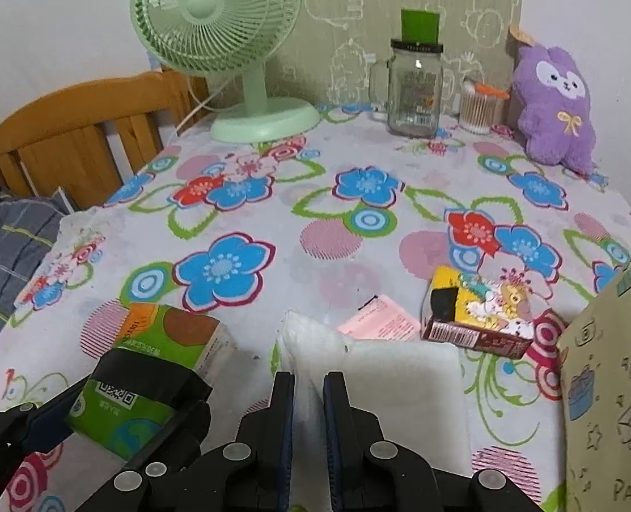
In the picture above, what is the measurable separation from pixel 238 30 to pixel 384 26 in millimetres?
274

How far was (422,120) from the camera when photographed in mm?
437

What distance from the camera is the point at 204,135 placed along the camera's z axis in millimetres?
517

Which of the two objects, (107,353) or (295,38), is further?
(295,38)

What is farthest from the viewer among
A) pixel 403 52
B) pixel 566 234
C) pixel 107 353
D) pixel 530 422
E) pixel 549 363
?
pixel 403 52

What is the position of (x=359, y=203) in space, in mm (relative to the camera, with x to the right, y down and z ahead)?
(43, -52, 338)

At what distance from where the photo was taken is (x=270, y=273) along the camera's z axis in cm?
27.1

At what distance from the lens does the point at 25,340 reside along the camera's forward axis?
0.746 ft

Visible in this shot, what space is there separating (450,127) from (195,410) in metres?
0.539

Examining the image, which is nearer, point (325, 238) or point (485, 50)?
point (325, 238)

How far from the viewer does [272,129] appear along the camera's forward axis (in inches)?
18.57

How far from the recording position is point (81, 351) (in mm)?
219

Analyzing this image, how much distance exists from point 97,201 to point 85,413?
34.77 inches

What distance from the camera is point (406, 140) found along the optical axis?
457 millimetres

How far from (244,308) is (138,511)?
196 millimetres

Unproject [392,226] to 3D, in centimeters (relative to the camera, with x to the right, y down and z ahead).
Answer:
(6.9, -2.7, 30.9)

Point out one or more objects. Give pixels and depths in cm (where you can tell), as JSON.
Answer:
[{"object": "glass jar", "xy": [415, 88]}, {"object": "cotton-swab cup", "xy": [477, 109], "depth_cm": 46.3}, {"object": "green fan", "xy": [219, 21], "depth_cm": 32.2}, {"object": "pink paper", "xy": [380, 323], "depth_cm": 21.9}, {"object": "white soft foam sheet", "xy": [378, 377], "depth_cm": 12.6}, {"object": "purple plush toy", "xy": [557, 99], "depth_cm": 38.1}]

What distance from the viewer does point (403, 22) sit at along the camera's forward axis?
375 millimetres
